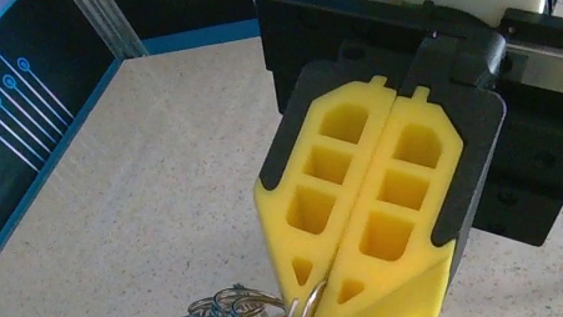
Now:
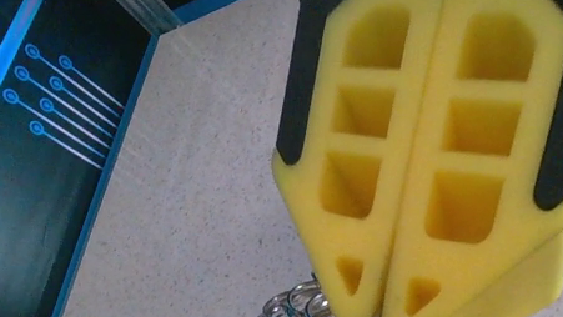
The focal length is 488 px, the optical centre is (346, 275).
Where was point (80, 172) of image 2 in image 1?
[14, 171]
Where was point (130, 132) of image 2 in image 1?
[75, 142]
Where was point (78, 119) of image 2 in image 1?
[24, 119]
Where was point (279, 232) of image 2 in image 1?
[207, 258]
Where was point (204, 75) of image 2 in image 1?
[160, 104]
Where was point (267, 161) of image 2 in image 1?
[207, 193]
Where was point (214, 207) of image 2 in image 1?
[148, 226]
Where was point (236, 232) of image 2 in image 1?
[166, 252]
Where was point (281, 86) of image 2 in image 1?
[232, 129]
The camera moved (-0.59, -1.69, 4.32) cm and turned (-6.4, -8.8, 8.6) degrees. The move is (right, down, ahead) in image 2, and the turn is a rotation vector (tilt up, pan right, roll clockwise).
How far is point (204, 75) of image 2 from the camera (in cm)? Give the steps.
Same point in image 1: (160, 104)
Lens distortion: small
Corrected for the turn = (160, 104) rotated by (6.4, 8.8, -8.6) degrees = (209, 75)
Shift in x = 209 − 204 = 5 px, too small to triangulate
Depth ≈ 63.7 cm
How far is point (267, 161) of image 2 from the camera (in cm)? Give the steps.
Same point in image 1: (207, 193)
Lens distortion: small
Corrected for the turn = (207, 193) rotated by (6.4, 8.8, -8.6) degrees = (268, 156)
Shift in y = 156 − 161 = -5 px, too small to triangulate
Depth ≈ 50.6 cm
